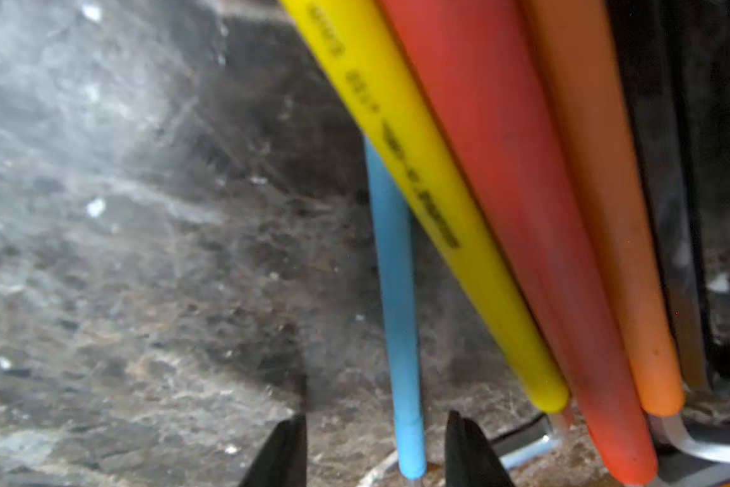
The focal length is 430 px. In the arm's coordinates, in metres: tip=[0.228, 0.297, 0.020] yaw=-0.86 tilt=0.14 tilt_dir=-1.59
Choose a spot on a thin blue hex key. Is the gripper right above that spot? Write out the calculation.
Thin blue hex key: pixel (400, 329)
Going straight down, the gripper lands at: (370, 400)
Gap right in the picture ≈ 0.006 m
Gap up in the picture ≈ 0.025 m
Picture right, in the arm's axes = (cos(yaw), sin(yaw)) = (cos(-0.86), sin(-0.86)) = (0.652, -0.758)
Picture up, in the arm's axes = (-sin(yaw), cos(yaw)) = (0.758, 0.652)
Move = gap right × picture right + gap up × picture up = 0.006 × (0.652, -0.758) + 0.025 × (0.758, 0.652) = (0.023, 0.012) m
Goal = tip + move = (0.228, 0.297) + (0.023, 0.012) = (0.251, 0.309) m
Length of the move = √(0.023² + 0.012²) = 0.026 m
Lined up (within 0.02 m)? 0.026 ≥ 0.02, so no
